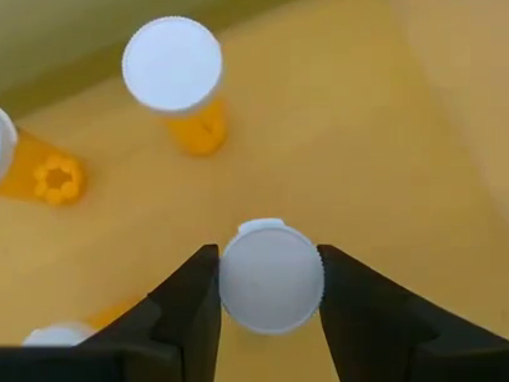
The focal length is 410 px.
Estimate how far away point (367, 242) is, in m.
0.16
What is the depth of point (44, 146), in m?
0.14
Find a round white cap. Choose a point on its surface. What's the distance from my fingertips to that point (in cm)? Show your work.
Where the fingertips would meet: pixel (271, 265), depth ≈ 11.0 cm
Round white cap: pixel (268, 276), depth ≈ 9.6 cm
Ahead = object depth − fingertip depth = 9.6 − 11.0 = -1.4 cm
Right of the fingertips ≈ -0.2 cm
Down from the fingertips ≈ 0.0 cm
Straight-line distance = √(ahead² + right² + down²) = √((-1.4)² + (-0.2)² + 0.0²) = 1.4 cm
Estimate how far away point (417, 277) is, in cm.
15.4
